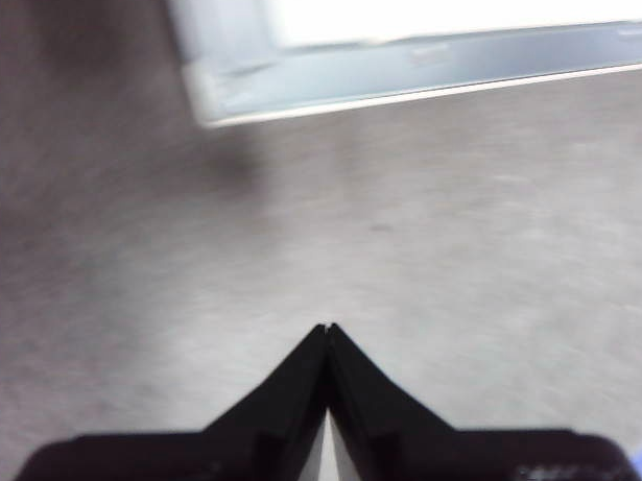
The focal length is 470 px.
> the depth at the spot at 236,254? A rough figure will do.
~19 cm
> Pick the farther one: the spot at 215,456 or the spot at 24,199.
the spot at 24,199
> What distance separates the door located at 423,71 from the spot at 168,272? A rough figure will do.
~12 cm
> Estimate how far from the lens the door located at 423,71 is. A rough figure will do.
~17 cm
